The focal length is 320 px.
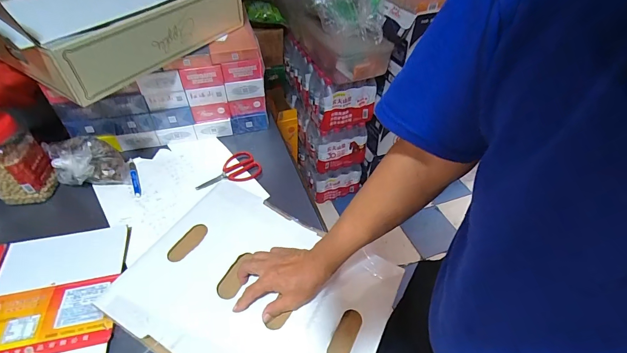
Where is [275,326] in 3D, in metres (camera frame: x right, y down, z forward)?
(-0.059, 0.231, 0.485)

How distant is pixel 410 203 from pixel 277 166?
15.48 inches

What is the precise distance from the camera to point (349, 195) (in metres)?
1.65

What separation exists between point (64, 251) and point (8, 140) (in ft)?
0.78

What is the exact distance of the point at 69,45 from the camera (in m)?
0.51

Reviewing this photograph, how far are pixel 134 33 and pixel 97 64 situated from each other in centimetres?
8.6

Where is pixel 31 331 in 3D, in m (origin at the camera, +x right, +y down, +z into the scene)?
(-0.426, 0.234, 0.466)

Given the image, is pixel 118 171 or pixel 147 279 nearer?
pixel 147 279

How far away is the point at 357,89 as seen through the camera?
1286 millimetres

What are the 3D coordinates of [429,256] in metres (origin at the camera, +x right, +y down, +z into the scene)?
(0.515, 0.359, 1.431)

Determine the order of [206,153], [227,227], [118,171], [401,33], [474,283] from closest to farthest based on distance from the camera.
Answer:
1. [474,283]
2. [227,227]
3. [118,171]
4. [206,153]
5. [401,33]

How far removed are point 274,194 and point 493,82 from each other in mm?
503

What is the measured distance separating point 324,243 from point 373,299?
13.9cm

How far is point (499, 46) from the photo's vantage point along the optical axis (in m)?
0.23

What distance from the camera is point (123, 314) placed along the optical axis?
452 millimetres

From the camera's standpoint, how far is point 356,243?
44.5 cm

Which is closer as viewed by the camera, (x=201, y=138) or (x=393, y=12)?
(x=201, y=138)

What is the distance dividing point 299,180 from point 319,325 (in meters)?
0.32

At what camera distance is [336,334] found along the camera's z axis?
1.557 ft

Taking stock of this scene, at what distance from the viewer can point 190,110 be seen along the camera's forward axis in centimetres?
76.1

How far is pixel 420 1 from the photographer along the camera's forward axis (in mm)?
1255

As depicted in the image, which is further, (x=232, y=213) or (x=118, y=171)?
(x=118, y=171)

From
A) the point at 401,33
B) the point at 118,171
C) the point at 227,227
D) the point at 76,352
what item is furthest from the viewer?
the point at 401,33
